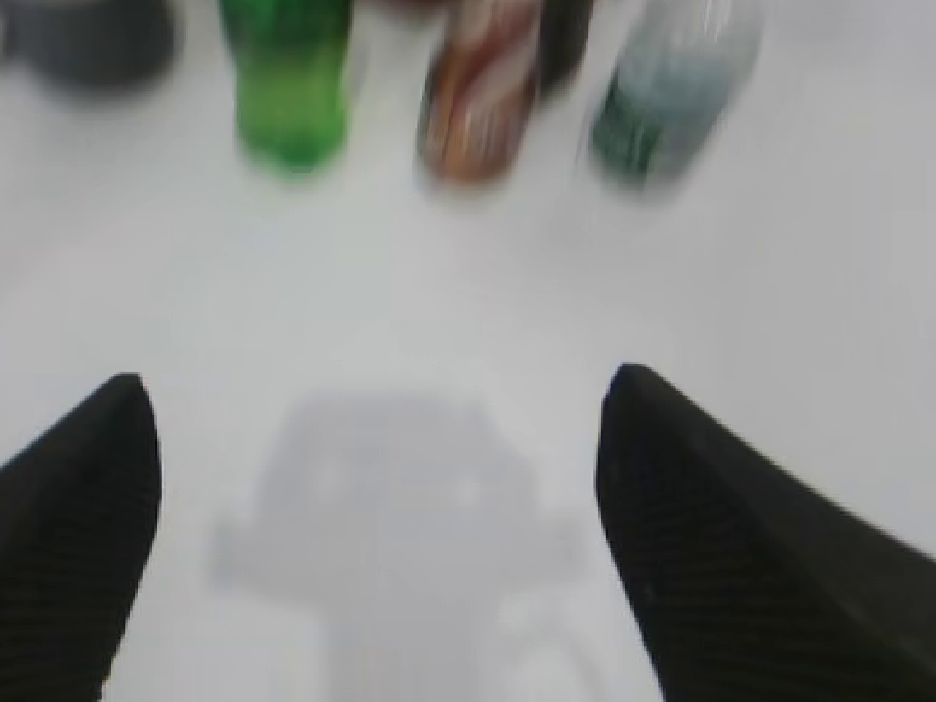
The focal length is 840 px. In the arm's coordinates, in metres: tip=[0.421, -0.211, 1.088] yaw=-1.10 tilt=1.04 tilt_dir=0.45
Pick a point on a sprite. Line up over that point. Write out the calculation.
Sprite: pixel (284, 11)
Where the gripper would land: (350, 698)
Offset right in the image ≈ -0.032 m
Offset up in the image ≈ 0.242 m
Image right, in the arm's axes = (cos(yaw), sin(yaw)) = (cos(-1.10), sin(-1.10)) = (0.454, -0.891)
Image up, in the arm's axes = (-sin(yaw), cos(yaw)) = (0.891, 0.454)
Move = offset right · image right + offset up · image up = -0.032 · (0.454, -0.891) + 0.242 · (0.891, 0.454) = (0.201, 0.138) m
New position = tip + move = (0.421, -0.211) + (0.201, 0.138) = (0.622, -0.073) m
Length of the move = √(0.201² + 0.138²) = 0.244 m
Already lined up (within 0.02 m)? 0.244 ≥ 0.02, so no
